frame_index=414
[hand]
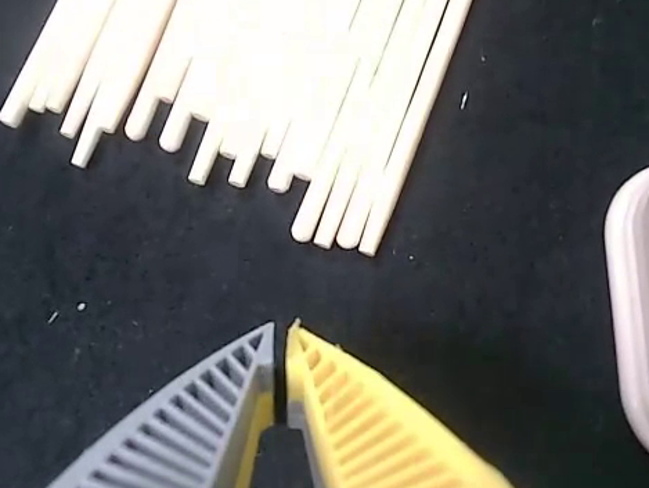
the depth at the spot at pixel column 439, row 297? 0.152 meters
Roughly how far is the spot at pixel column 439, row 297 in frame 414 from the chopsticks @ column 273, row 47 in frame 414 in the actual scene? 0.081 meters
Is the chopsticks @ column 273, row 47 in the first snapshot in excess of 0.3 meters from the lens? no
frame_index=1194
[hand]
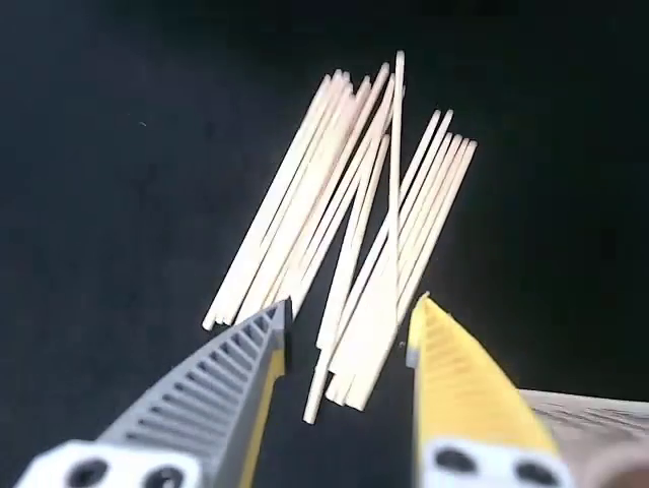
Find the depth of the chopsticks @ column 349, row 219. 0.305 meters
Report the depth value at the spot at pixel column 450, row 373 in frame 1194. 0.101 meters
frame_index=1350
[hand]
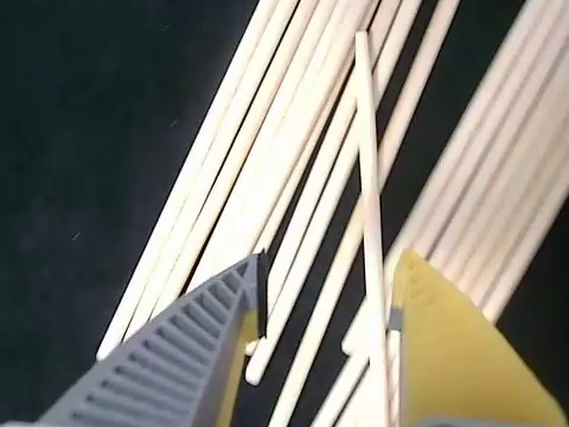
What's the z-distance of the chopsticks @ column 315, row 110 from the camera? 0.169 meters
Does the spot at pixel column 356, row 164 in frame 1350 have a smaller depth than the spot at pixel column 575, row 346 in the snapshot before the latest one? yes
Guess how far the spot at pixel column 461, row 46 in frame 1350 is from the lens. 0.165 meters
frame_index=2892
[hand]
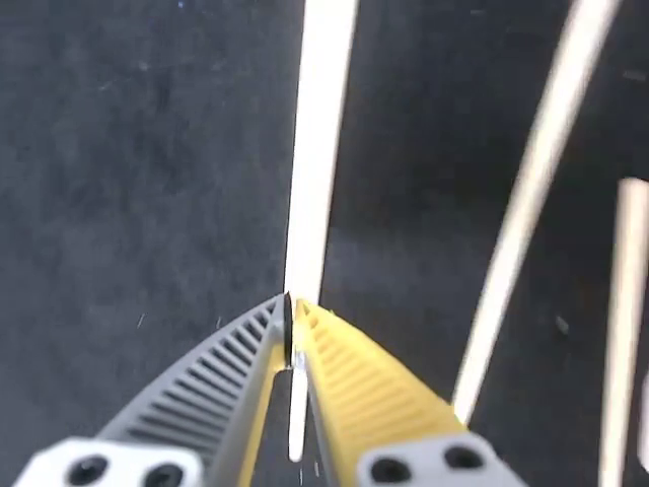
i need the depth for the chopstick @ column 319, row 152 0.131 meters
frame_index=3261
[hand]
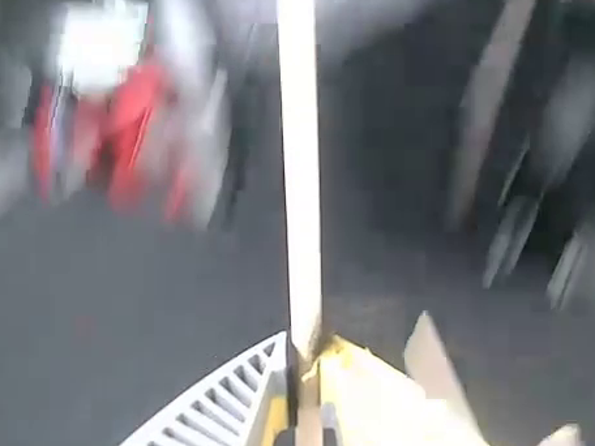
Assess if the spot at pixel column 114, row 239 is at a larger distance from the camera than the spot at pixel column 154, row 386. yes
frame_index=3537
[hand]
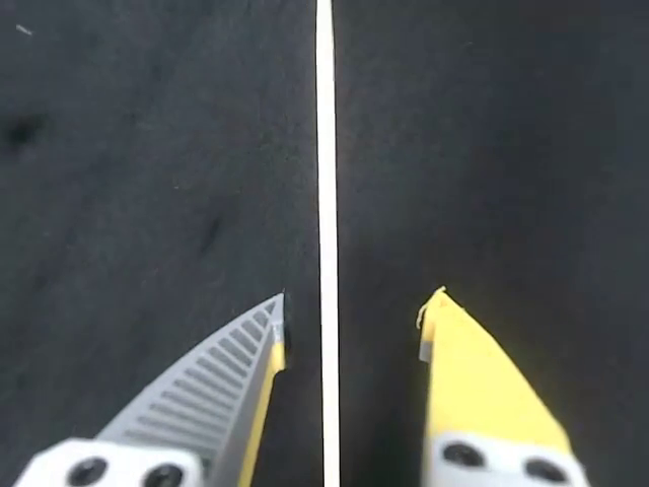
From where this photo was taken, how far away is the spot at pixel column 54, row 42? 0.141 meters
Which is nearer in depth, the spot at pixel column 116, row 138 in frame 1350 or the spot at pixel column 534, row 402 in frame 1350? the spot at pixel column 534, row 402 in frame 1350
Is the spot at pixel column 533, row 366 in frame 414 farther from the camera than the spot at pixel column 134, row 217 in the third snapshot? no
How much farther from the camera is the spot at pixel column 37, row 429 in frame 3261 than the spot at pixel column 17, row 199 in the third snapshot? 0.224 meters
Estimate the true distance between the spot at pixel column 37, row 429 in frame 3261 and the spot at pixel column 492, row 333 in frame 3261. 0.342 meters
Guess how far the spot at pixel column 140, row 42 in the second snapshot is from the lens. 0.342 meters
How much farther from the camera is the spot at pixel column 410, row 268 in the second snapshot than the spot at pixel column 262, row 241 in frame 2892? 0.152 meters
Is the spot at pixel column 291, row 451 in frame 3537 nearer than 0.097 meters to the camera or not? no
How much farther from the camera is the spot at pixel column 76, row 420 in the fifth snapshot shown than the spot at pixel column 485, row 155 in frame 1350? 0.238 meters
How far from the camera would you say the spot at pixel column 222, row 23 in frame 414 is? 0.176 meters
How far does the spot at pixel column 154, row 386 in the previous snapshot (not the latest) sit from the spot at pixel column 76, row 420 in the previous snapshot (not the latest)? 0.054 meters
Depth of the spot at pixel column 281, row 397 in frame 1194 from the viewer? 0.286 meters
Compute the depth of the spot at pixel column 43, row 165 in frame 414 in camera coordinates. 0.173 meters
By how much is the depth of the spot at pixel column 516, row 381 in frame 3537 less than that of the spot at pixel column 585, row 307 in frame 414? 0.055 meters
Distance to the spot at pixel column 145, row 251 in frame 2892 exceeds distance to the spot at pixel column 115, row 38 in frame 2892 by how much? 0.028 meters
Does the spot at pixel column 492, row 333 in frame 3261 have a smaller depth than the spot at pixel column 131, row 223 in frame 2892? no
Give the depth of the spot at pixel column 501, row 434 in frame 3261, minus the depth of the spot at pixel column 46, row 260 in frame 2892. 0.247 meters
